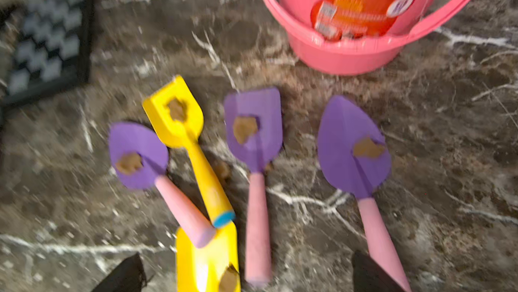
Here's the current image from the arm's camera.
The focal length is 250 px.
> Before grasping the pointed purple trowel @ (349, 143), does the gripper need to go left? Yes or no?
no
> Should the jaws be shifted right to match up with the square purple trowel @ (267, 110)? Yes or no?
yes
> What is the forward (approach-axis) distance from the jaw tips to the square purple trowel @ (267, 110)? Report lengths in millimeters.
I'd say 226 millimeters.
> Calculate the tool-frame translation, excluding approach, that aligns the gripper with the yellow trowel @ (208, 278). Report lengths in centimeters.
The alignment correction needed for the yellow trowel @ (208, 278) in gripper coordinates is 3.7 centimeters left and 17.0 centimeters down.
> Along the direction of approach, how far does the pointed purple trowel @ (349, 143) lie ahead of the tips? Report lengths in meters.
About 0.191 meters along the axis.
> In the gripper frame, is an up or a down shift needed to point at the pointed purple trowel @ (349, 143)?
Move the gripper down.
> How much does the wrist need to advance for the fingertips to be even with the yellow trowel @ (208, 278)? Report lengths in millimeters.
About 109 millimeters, forward only.
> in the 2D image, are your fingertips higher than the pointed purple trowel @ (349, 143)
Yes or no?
No.
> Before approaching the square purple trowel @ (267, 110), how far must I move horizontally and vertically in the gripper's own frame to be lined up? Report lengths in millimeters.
The gripper should go 29 millimeters right and 41 millimeters down.
